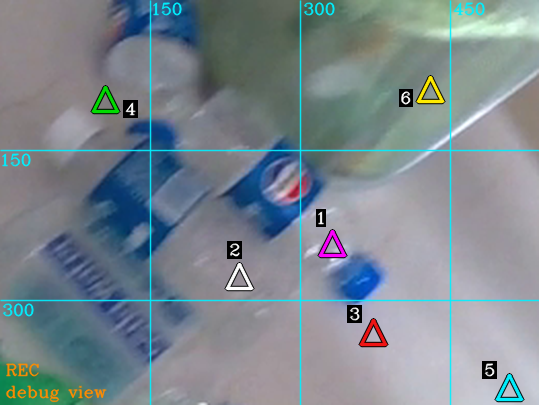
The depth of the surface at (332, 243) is 0.503 m.
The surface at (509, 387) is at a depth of 0.568 m.
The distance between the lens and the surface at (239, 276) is 0.450 m.
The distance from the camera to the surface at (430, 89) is 0.485 m.
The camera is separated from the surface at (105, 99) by 0.517 m.
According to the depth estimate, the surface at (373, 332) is 0.532 m from the camera.
